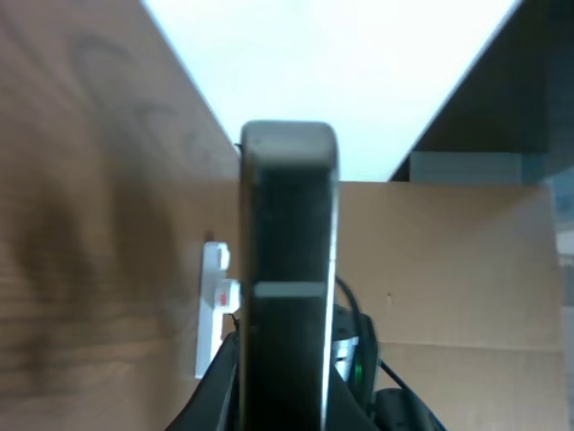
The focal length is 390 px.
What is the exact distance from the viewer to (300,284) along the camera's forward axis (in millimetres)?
61

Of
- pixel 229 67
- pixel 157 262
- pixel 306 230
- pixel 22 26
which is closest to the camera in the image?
pixel 306 230

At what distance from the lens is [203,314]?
585 mm

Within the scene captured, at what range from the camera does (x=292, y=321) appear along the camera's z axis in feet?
0.205

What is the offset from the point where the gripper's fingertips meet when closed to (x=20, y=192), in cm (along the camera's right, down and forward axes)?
(-15.6, -4.8, 13.2)

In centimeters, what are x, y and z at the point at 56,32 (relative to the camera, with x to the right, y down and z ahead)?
(-15.1, -12.0, 25.2)

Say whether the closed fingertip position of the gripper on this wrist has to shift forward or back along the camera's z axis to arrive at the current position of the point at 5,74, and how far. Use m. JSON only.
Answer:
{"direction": "forward", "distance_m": 0.117}

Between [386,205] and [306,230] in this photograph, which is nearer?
[306,230]

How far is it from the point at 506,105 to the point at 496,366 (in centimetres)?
60.6

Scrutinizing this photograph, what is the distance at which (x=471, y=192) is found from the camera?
0.994 metres

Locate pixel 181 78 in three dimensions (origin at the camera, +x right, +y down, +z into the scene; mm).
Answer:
(-133, -172, 486)

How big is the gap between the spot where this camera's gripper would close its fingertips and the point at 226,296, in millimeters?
494

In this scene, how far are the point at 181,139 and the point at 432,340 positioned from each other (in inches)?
30.84

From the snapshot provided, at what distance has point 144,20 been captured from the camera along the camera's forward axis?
376 mm

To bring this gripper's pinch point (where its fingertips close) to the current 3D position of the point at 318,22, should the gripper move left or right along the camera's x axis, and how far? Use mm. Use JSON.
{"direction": "right", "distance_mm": 34}

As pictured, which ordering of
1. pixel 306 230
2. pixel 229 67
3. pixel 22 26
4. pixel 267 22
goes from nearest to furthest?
pixel 306 230
pixel 22 26
pixel 267 22
pixel 229 67

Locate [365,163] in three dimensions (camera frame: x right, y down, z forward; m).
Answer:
(0.176, -0.117, 0.879)

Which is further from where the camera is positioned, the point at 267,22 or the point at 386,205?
the point at 386,205

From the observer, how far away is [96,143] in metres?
0.303

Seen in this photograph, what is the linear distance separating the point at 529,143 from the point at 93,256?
3.233ft

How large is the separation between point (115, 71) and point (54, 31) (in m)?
0.078

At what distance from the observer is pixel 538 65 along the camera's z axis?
0.728m

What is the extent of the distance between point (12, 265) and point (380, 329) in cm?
87.9

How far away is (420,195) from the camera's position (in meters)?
1.005

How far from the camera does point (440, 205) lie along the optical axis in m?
0.996

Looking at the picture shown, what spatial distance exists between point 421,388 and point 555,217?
540 mm

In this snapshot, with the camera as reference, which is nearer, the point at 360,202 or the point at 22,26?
the point at 22,26
